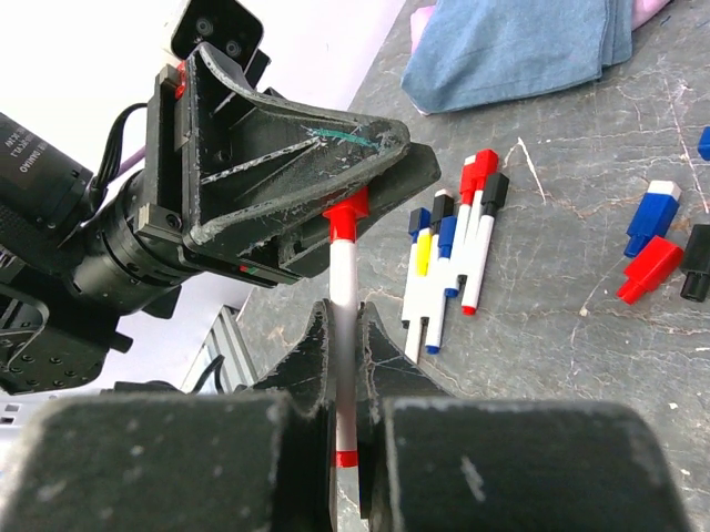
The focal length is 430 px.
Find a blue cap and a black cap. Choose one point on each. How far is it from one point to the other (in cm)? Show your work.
Blue cap: at (651, 221), depth: about 20.9 cm
Black cap: at (696, 259), depth: about 18.7 cm
Gap in the image plane: about 2.0 cm
Depth gap = 20.9 - 18.7 = 2.2 cm
Straight-line distance = sqrt(gap in the image plane^2 + depth gap^2) = sqrt(2.0^2 + 2.2^2) = 3.0 cm
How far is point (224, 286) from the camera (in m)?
0.694
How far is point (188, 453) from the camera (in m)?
0.032
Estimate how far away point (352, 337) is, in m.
0.115
